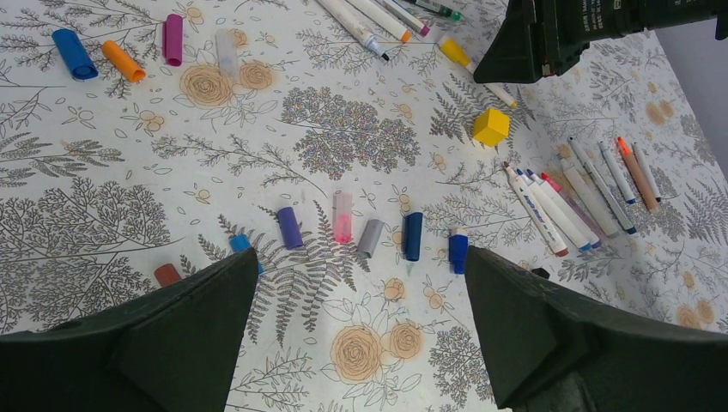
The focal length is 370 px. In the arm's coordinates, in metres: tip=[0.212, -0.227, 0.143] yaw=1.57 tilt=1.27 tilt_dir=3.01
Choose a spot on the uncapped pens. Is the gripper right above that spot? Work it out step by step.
Uncapped pens: at (559, 205)
Going straight down, the gripper lands at: (290, 298)
Gap right in the picture ~ 0.275 m
Gap up in the picture ~ 0.110 m
Picture right, in the arm's axes = (cos(yaw), sin(yaw)) = (cos(1.57), sin(1.57)) = (0.001, 1.000)
Picture up, in the arm's axes = (-sin(yaw), cos(yaw)) = (-1.000, 0.001)
Move = gap right * picture right + gap up * picture up = 0.275 * (0.001, 1.000) + 0.110 * (-1.000, 0.001) = (-0.110, 0.275) m
Goal = tip + move = (0.212, -0.227) + (-0.110, 0.275) = (0.102, 0.048) m
Length of the move = sqrt((-0.110)**2 + 0.275**2) = 0.296 m
Lined up (within 0.02 m)? 0.296 >= 0.02, so no
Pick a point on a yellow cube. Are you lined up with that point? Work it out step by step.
Yellow cube: at (491, 125)
Going straight down, the gripper lands at: (290, 298)
Gap right in the picture ~ 0.181 m
Gap up in the picture ~ 0.174 m
Picture right, in the arm's axes = (cos(yaw), sin(yaw)) = (cos(1.57), sin(1.57)) = (0.001, 1.000)
Picture up, in the arm's axes = (-sin(yaw), cos(yaw)) = (-1.000, 0.001)
Move = gap right * picture right + gap up * picture up = 0.181 * (0.001, 1.000) + 0.174 * (-1.000, 0.001) = (-0.174, 0.181) m
Goal = tip + move = (0.212, -0.227) + (-0.174, 0.181) = (0.038, -0.046) m
Length of the move = sqrt((-0.174)**2 + 0.181**2) = 0.251 m
Lined up (within 0.02 m)? 0.251 >= 0.02, so no
